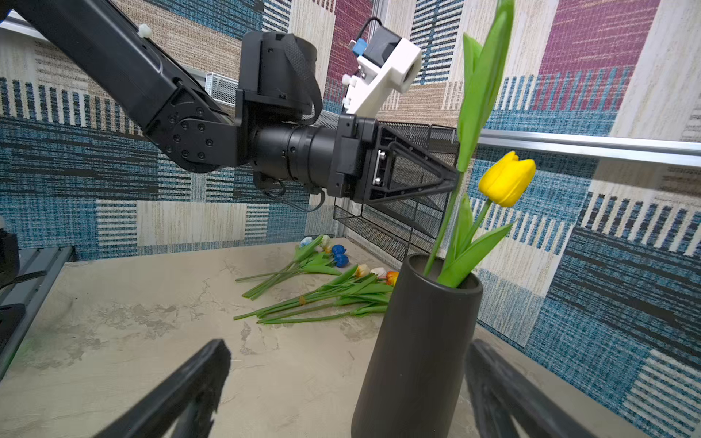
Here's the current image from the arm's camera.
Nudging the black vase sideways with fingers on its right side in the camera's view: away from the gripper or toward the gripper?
toward the gripper

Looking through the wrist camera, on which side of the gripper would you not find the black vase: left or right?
left

